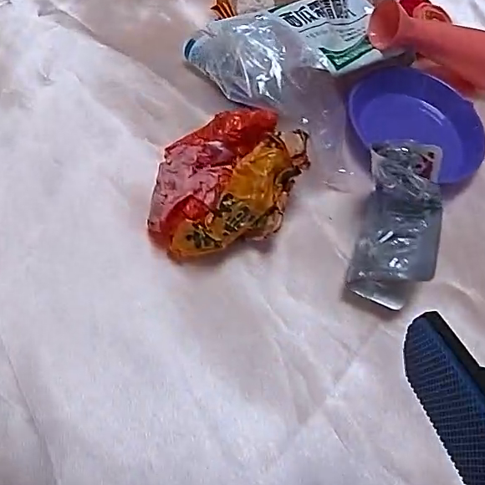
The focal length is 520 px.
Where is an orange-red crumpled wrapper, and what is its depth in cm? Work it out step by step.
Pixel: (228, 193)
Opposite edges: (189, 260), (258, 110)
Apparent size = sqrt((258 - 189)^2 + (260 - 110)^2) = 165 px
Physical size: about 6.6 cm
Depth = focal length * physical size / apparent size = 520 * 6.6 / 165 = 20.8 cm
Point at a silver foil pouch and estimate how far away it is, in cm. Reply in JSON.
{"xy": [395, 235], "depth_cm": 20.3}
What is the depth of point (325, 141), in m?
0.23
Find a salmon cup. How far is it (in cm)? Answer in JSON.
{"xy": [441, 47], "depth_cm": 25.6}
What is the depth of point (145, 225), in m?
0.22
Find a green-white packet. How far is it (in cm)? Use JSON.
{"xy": [352, 37], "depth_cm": 25.8}
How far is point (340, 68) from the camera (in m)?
0.24
